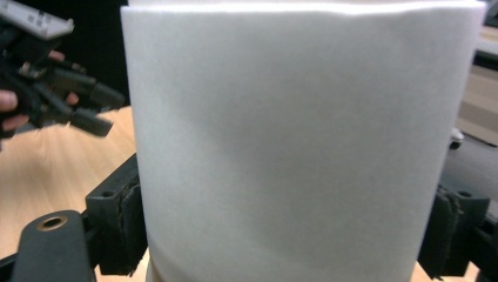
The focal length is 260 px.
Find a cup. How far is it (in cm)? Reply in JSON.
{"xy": [294, 141], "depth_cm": 4.7}
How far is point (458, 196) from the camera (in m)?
0.063
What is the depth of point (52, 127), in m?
0.465
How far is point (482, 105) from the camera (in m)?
1.127
